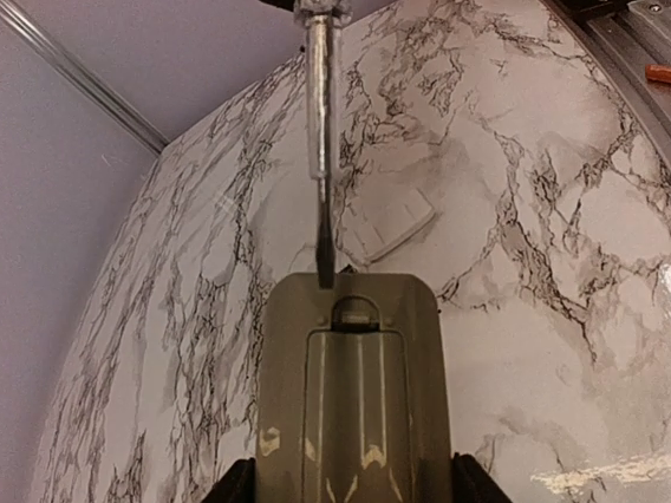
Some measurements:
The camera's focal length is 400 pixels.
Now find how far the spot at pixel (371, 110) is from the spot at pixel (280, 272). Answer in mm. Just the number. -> 166
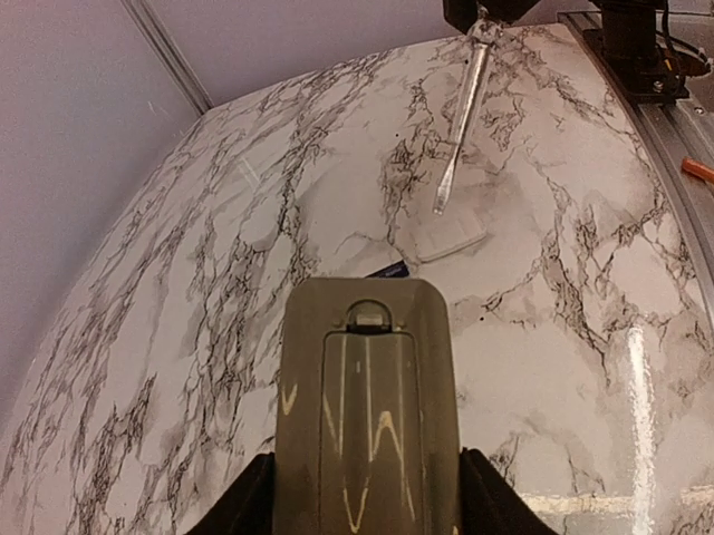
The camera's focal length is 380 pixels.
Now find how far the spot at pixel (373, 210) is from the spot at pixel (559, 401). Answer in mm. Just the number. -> 197
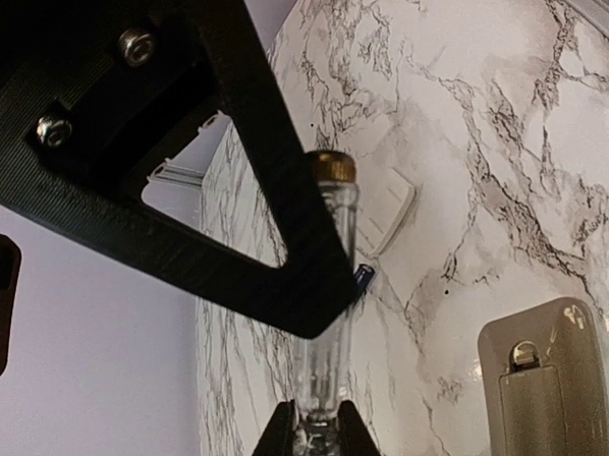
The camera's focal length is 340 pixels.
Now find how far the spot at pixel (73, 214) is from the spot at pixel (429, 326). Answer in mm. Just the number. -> 165
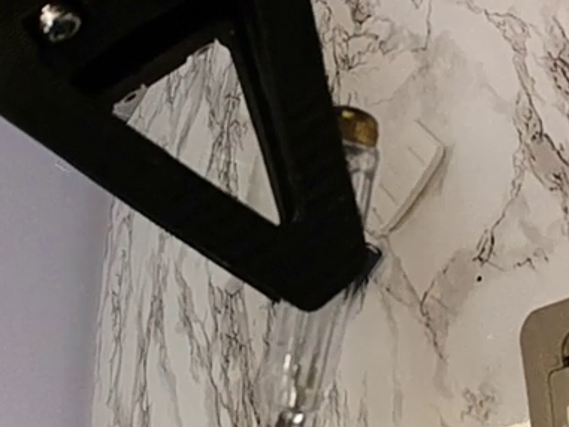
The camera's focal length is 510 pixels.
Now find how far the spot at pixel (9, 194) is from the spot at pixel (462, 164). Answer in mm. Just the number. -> 698
